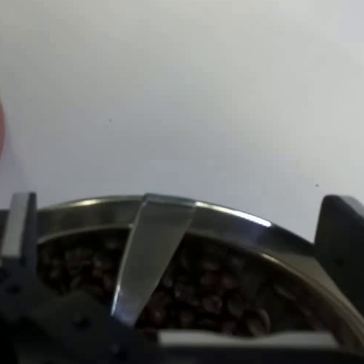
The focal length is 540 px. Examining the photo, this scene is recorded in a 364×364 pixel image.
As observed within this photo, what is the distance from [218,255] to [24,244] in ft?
0.377

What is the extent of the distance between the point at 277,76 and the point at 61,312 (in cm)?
17.1

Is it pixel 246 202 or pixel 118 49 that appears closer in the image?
pixel 118 49

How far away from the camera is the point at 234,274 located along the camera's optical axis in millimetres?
227

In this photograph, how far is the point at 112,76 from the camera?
22.6 cm

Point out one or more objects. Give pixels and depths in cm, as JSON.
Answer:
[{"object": "handle", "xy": [165, 214], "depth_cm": 21.3}, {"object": "spoon", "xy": [140, 278], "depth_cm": 21.4}]

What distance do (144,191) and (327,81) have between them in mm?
90

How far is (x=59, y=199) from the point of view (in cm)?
23.5

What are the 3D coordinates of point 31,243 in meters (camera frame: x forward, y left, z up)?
(0.126, 0.036, -0.015)

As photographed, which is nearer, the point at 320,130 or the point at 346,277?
the point at 346,277

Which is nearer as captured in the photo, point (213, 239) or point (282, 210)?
point (213, 239)

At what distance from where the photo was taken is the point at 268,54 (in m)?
0.234

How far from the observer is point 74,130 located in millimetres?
229

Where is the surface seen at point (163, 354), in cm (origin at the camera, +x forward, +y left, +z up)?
(8.8, 0.3, -2.7)

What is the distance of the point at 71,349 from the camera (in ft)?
0.280

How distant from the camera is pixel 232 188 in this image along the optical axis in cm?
24.6

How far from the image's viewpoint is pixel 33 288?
0.344 ft

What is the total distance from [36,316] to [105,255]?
12.9cm
